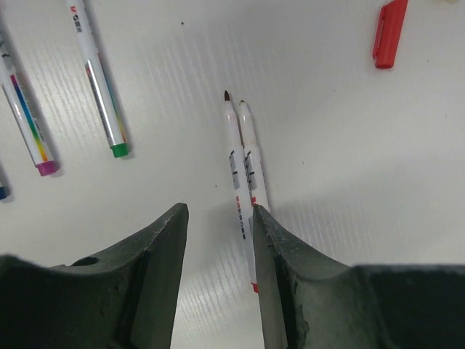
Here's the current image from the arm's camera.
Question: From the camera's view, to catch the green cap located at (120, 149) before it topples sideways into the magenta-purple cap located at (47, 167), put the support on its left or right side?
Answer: Left

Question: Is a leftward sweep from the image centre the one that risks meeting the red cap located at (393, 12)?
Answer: No

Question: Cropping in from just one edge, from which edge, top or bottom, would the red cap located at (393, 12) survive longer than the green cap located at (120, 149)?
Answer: Bottom

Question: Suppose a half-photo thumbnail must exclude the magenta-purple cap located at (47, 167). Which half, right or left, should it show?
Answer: Right

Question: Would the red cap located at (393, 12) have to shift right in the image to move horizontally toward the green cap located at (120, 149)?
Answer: No

